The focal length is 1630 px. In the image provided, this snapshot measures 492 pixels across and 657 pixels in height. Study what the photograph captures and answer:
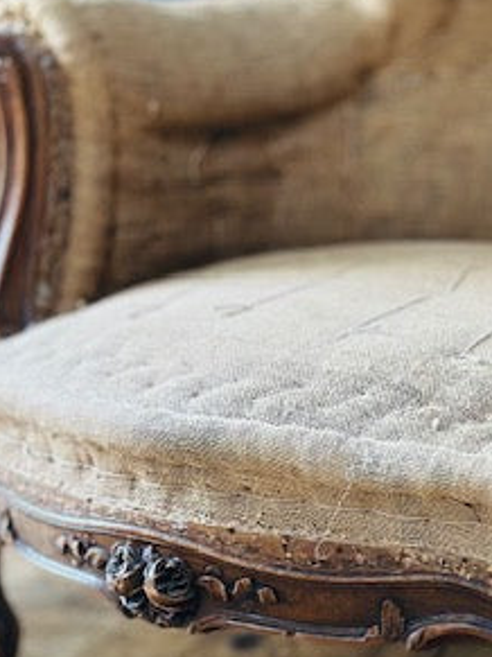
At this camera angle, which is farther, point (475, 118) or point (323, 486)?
point (475, 118)

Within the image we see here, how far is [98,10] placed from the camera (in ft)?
5.37

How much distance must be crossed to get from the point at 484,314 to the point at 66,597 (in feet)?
2.71

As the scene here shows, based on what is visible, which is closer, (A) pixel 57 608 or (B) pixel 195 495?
(B) pixel 195 495

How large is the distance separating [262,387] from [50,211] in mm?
445

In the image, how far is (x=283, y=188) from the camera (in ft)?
5.81

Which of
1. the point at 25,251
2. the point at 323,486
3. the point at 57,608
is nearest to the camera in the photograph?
the point at 323,486

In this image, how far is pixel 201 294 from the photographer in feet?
4.79

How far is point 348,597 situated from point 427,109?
0.75m

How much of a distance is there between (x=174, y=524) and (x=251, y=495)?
0.08 metres

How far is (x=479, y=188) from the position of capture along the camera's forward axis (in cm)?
178

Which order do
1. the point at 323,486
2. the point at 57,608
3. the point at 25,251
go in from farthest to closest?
1. the point at 57,608
2. the point at 25,251
3. the point at 323,486

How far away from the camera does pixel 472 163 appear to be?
1.78m

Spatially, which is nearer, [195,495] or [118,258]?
[195,495]

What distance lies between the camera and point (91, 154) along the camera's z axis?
5.31 ft

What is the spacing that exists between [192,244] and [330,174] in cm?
18

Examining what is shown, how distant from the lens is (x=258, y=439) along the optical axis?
1211mm

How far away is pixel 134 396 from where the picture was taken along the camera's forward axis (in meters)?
1.29

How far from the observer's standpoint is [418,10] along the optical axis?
1.84m

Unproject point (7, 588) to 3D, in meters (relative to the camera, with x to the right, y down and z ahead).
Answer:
(-0.29, 0.31, 2.00)

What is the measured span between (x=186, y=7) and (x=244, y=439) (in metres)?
0.67

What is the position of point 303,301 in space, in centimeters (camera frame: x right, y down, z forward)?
(5, -2, 140)

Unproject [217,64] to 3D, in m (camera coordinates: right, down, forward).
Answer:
(-0.03, -0.28, 1.70)
